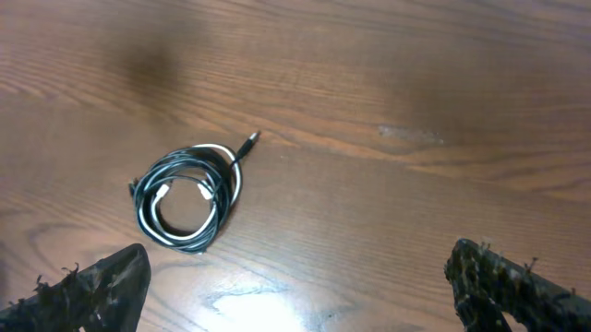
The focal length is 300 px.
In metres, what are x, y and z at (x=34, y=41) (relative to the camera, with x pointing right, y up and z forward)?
(-0.471, 0.226, 0.542)

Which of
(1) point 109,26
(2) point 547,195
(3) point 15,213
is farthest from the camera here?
(1) point 109,26

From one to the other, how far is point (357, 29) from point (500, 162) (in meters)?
0.264

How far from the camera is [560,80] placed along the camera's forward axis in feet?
1.226

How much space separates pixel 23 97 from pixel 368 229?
615 millimetres

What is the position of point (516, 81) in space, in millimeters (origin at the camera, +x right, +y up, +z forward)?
(288, 107, 382)

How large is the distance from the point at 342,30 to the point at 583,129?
32.7cm

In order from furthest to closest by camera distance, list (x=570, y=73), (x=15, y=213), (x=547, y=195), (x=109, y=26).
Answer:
(x=109, y=26)
(x=15, y=213)
(x=570, y=73)
(x=547, y=195)

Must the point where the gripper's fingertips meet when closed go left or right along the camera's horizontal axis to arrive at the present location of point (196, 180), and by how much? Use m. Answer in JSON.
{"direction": "left", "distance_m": 0.131}

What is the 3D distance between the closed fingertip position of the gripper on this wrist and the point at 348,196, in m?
0.302

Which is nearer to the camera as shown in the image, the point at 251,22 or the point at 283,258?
the point at 283,258

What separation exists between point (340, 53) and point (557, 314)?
1.373 feet

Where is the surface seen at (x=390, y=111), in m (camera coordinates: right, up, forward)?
(0.131, 0.072, 0.403)

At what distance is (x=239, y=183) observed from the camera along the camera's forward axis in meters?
0.413

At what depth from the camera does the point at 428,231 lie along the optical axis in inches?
14.26

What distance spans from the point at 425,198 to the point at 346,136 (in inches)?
5.00

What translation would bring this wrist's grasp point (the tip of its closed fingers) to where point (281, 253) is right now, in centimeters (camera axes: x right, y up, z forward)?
(-1.5, -8.0, 29.2)

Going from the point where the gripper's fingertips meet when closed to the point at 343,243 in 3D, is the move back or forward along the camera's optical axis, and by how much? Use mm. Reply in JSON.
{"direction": "forward", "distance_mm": 282}

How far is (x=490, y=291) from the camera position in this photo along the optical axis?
0.077m

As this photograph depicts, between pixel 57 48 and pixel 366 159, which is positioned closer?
pixel 366 159

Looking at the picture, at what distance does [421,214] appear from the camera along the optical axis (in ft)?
1.207

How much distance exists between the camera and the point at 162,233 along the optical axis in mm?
404

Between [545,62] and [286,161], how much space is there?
14.08 inches

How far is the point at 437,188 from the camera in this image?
371 millimetres

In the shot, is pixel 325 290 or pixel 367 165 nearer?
pixel 325 290

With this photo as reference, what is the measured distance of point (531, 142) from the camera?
1.193 feet

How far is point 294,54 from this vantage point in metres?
0.445
